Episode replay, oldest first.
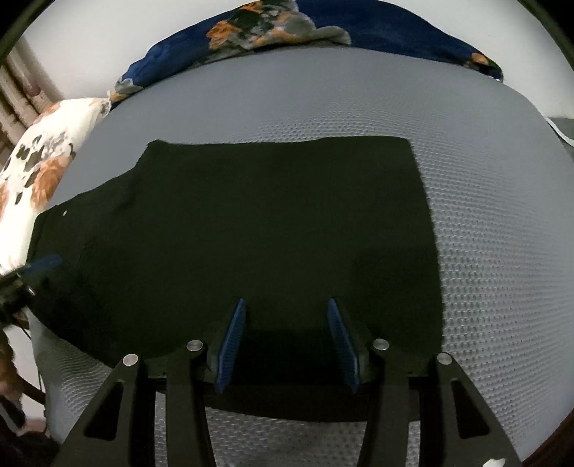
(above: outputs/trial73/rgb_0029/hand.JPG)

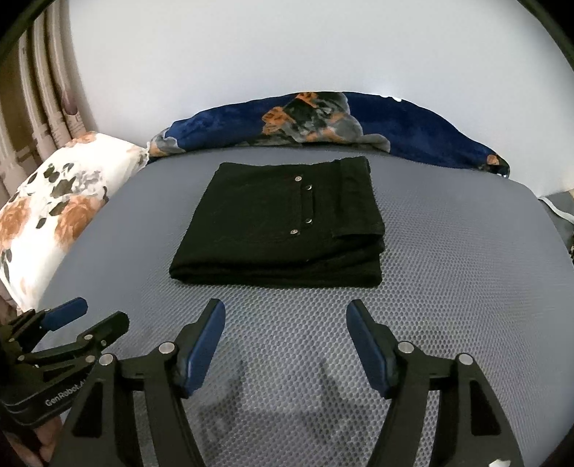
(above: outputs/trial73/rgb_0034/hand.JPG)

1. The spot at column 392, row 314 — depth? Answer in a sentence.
From the lens, the spot at column 392, row 314 is about 207 millimeters away.
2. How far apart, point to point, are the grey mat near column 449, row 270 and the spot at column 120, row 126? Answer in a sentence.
Measured in 3D, the distance from the grey mat near column 449, row 270 to the spot at column 120, row 126 is 1069 millimeters.
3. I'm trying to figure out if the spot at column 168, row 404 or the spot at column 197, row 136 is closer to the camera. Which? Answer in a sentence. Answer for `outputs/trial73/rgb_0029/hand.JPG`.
Of the spot at column 168, row 404 and the spot at column 197, row 136, the camera is closer to the spot at column 168, row 404.
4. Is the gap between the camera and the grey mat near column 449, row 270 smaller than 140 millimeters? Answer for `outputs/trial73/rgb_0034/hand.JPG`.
nope
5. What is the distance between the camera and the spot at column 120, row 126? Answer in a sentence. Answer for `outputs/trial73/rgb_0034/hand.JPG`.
The spot at column 120, row 126 lies at roughly 628 millimeters from the camera.
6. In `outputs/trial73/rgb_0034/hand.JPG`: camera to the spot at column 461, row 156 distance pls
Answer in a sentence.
Along the camera's viewing axis, the spot at column 461, row 156 is 377 millimeters out.
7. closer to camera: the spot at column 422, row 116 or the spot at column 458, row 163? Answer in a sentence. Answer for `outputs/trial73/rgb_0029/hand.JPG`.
Looking at the spot at column 422, row 116 and the spot at column 458, row 163, the camera sits closer to the spot at column 458, row 163.
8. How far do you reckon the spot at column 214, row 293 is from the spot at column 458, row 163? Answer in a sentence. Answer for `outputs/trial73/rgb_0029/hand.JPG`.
The spot at column 214, row 293 and the spot at column 458, row 163 are 234 millimeters apart.
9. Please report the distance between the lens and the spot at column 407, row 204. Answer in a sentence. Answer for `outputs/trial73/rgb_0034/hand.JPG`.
The distance between the lens and the spot at column 407, row 204 is 322 millimeters.
